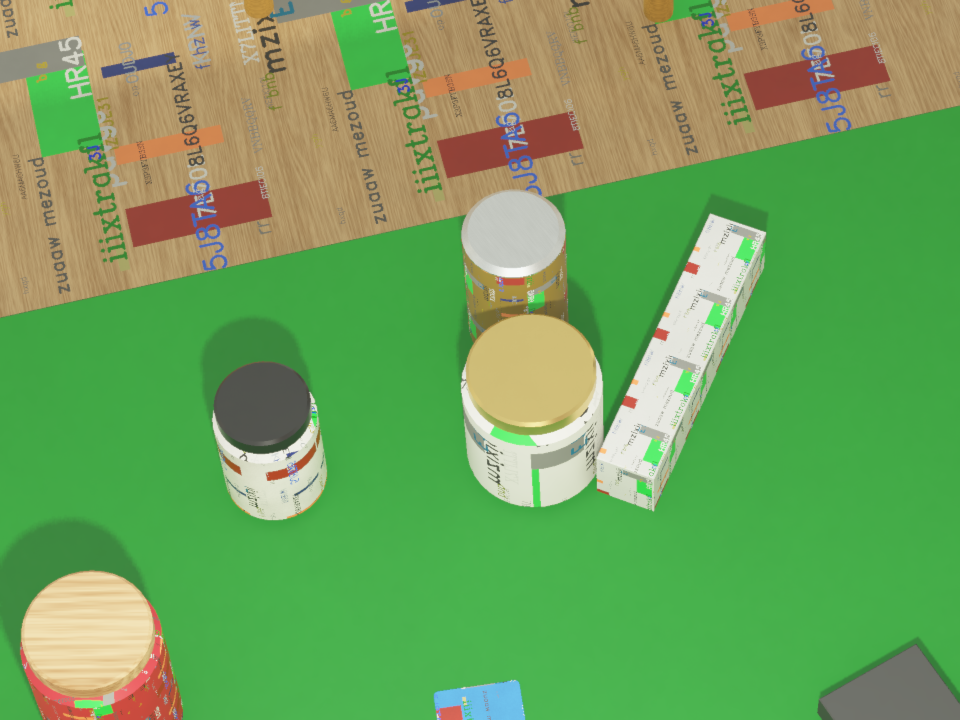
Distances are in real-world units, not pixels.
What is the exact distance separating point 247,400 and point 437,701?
0.729ft

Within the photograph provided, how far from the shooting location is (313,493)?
213.2 cm

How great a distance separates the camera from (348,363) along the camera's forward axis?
220.1cm

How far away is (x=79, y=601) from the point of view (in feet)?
6.47

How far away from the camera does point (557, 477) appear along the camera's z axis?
210.6 cm

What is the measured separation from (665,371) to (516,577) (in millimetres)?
164

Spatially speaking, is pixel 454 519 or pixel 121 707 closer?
pixel 121 707

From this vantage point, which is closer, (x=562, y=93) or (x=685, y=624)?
(x=685, y=624)

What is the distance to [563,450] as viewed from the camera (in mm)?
2079

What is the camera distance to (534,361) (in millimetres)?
2072

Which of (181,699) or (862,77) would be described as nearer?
(181,699)

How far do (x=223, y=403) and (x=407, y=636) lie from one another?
189mm

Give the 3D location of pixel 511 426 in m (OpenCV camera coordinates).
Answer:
(0.019, 0.041, 2.054)

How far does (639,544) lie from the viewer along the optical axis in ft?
6.97

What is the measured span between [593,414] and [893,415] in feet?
0.71

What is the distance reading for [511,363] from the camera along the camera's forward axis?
6.797 ft

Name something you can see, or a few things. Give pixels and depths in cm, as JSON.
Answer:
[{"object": "box", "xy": [680, 362], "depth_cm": 213.9}, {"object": "can", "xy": [513, 259], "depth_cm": 209.3}]

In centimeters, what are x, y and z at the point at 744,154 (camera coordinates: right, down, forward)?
(18.1, -14.1, 227.2)
